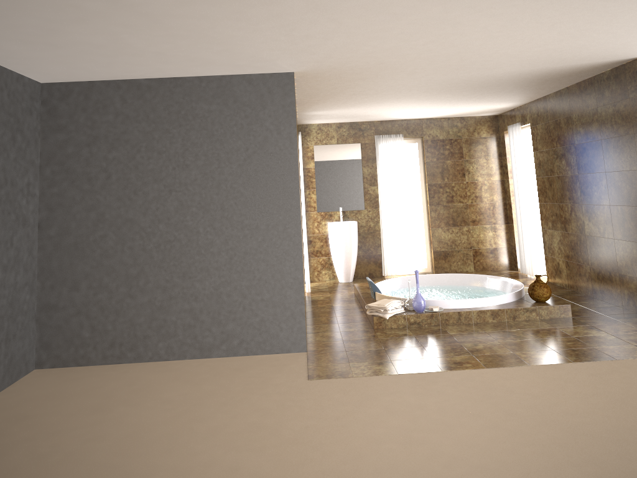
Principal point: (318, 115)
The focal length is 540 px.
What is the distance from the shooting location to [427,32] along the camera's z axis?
3982mm

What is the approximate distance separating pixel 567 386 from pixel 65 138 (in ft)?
14.7

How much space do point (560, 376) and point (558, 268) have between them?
359 cm

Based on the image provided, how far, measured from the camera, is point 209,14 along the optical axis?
11.0 feet

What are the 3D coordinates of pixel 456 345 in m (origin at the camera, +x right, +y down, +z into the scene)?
(1.19, 1.99, 4.64)

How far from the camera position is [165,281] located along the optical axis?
187 inches

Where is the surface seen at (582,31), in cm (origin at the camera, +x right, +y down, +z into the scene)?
(206, -65, 418)

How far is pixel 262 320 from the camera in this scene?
471 centimetres

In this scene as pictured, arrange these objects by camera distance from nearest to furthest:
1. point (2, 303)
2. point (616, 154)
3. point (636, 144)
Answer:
point (2, 303), point (636, 144), point (616, 154)

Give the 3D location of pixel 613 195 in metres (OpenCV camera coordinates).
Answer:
(3.15, 0.86, 5.74)

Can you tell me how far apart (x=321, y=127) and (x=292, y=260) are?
13.8 ft

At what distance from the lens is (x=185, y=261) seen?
15.6 feet

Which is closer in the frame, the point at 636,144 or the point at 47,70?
the point at 47,70

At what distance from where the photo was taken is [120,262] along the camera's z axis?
4747 millimetres

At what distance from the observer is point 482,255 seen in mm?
8614

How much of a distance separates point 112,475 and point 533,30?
3885mm

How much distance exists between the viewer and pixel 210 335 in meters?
4.68

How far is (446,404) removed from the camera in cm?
339

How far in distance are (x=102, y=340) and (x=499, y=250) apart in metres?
6.22

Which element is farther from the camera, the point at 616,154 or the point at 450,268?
the point at 450,268

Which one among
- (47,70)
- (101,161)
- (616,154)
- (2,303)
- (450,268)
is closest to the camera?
(2,303)

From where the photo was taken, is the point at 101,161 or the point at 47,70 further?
the point at 101,161

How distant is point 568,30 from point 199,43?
2812mm
